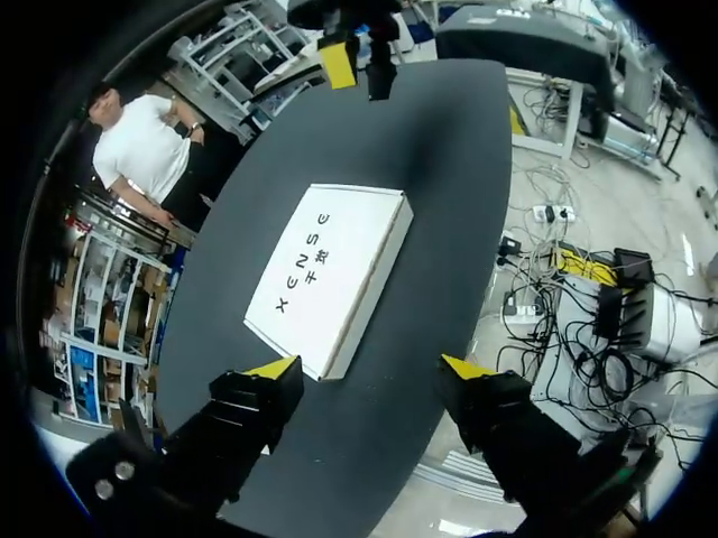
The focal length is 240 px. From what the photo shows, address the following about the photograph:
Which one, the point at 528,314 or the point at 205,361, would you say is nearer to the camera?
the point at 205,361

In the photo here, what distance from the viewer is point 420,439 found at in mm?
180

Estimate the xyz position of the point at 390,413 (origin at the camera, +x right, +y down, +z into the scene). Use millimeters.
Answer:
(21, 131, 201)

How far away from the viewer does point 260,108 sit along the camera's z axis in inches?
50.48

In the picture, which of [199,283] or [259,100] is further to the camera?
[259,100]

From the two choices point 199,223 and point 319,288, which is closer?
point 319,288

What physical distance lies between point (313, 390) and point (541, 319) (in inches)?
33.92

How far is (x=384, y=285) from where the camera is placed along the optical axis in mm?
243

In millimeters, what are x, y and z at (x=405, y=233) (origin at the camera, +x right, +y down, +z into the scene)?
(39, -47, 251)

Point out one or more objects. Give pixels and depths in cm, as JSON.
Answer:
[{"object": "box", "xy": [331, 275], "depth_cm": 22.9}]

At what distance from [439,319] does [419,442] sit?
4.80 inches

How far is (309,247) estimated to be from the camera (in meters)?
0.255

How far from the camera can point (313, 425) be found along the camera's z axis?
0.228 meters

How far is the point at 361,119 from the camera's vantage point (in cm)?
38.7

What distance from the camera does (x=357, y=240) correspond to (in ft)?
0.755

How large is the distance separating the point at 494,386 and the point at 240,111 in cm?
335.4

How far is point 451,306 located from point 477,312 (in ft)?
0.084

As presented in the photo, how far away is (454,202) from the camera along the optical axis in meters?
0.247
